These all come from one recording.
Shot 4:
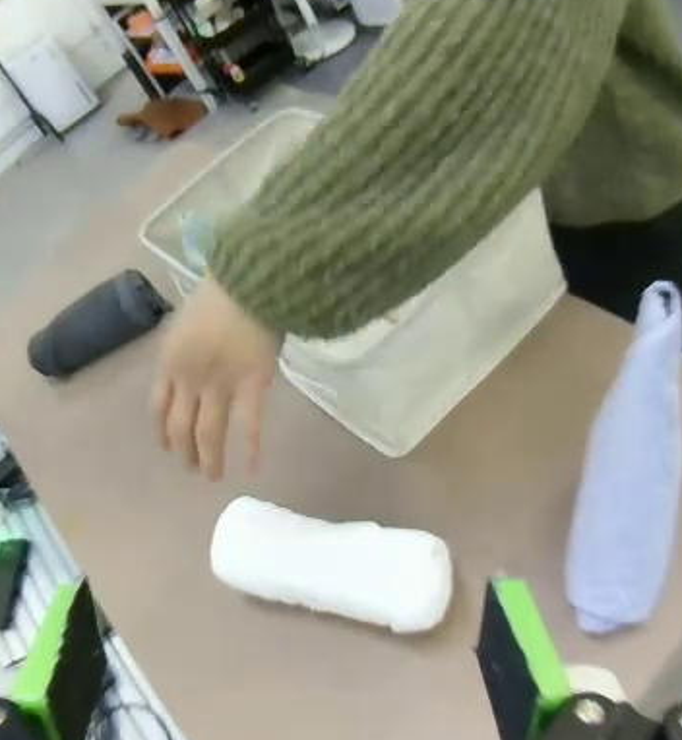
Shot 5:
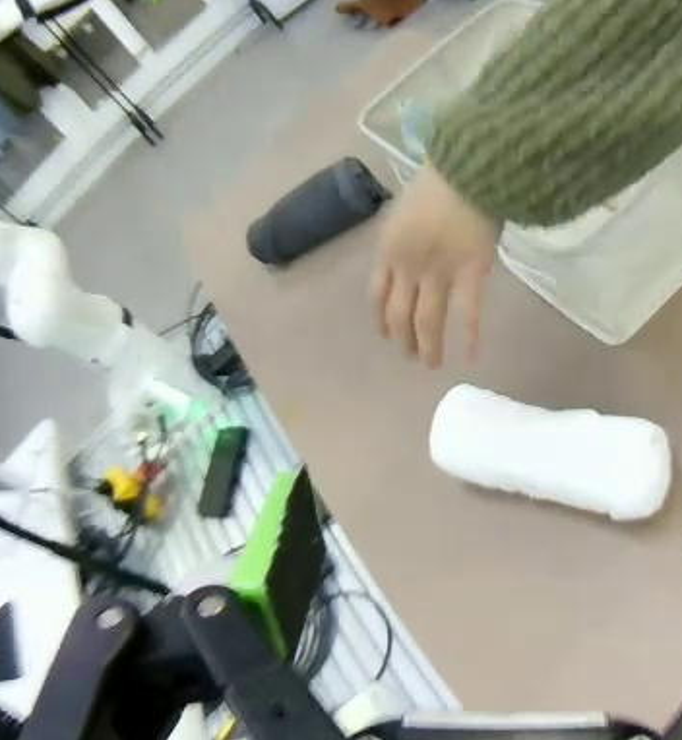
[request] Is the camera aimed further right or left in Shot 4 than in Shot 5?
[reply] right
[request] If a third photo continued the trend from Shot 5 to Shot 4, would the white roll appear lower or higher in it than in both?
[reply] lower
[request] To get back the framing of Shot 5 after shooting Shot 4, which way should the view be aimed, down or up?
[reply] down
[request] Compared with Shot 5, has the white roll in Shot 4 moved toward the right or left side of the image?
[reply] left
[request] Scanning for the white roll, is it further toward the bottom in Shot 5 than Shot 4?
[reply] no
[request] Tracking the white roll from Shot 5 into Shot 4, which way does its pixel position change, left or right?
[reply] left
